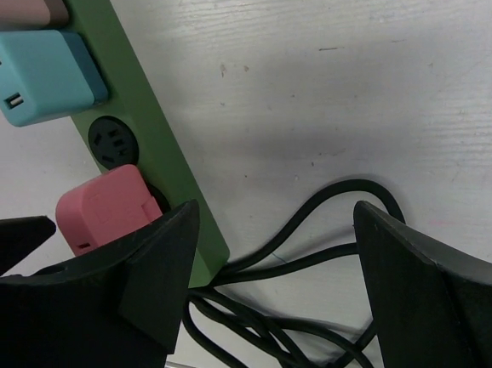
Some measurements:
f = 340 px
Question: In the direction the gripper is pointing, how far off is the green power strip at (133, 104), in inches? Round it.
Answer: approx. 3 inches

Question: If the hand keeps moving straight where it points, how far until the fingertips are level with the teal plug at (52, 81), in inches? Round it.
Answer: approx. 2 inches

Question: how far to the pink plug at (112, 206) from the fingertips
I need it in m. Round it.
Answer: approx. 0.09 meters

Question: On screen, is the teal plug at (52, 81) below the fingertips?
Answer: no

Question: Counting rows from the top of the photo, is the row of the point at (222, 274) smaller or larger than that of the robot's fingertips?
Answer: larger

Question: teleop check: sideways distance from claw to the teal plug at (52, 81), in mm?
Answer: 109 millimeters to the left

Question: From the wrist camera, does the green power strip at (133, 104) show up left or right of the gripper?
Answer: left

